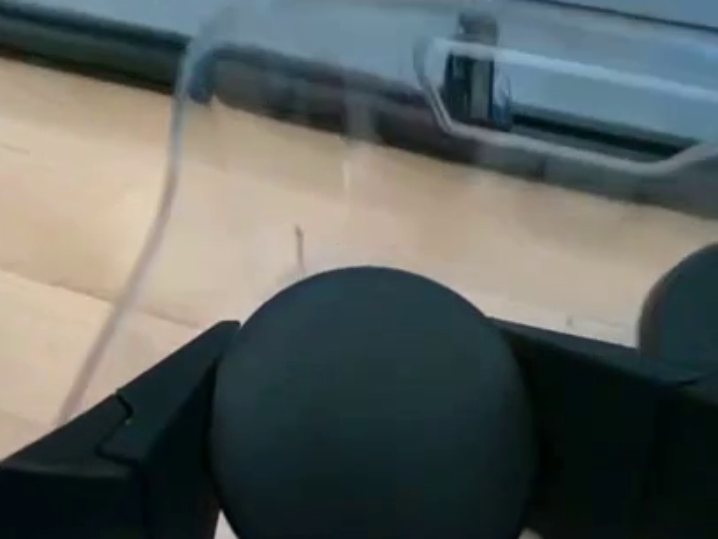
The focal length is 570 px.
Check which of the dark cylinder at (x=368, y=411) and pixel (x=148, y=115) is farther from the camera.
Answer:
Pixel (x=148, y=115)
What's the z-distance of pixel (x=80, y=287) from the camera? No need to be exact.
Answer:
20cm
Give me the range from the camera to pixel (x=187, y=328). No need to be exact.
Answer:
20cm
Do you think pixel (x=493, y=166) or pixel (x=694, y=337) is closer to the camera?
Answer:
Pixel (x=694, y=337)
